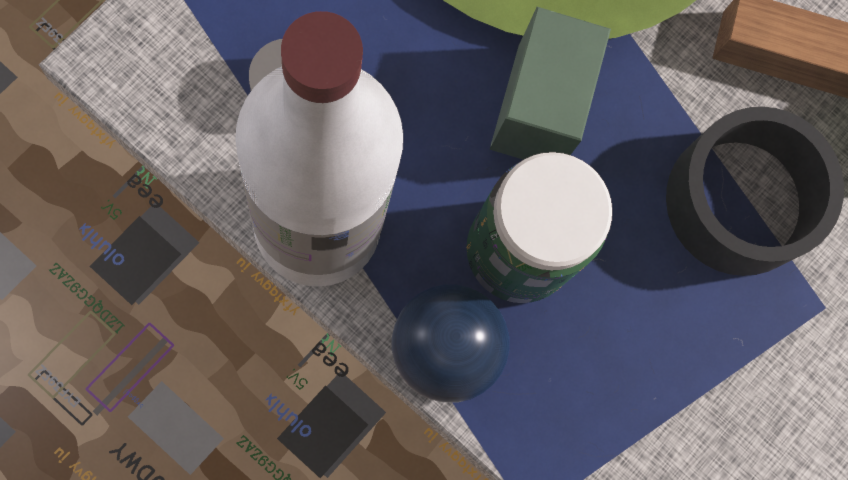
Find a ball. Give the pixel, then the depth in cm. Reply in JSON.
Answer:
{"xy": [450, 343], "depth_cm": 68.3}

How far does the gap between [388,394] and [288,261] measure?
0.679m

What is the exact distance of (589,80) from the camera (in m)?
0.719

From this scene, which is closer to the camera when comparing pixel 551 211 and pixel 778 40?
pixel 551 211

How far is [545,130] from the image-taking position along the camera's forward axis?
713 mm

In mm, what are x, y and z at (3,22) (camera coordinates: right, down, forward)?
(-463, -239, 1394)

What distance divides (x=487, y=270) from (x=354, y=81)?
0.860ft

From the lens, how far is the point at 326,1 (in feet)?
2.579

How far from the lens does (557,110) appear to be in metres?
0.714

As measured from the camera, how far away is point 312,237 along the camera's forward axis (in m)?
0.609

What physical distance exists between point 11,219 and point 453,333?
81.2cm

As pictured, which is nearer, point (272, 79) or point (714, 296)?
point (272, 79)

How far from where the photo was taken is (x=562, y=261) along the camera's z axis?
2.124 ft

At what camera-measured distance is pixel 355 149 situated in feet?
1.764

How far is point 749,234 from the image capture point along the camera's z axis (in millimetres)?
780

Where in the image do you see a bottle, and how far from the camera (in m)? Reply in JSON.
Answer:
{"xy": [318, 154], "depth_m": 0.531}

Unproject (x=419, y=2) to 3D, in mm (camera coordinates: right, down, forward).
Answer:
(-3, -148, 791)

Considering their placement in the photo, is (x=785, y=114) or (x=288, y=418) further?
(x=288, y=418)

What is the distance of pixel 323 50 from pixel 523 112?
0.870ft
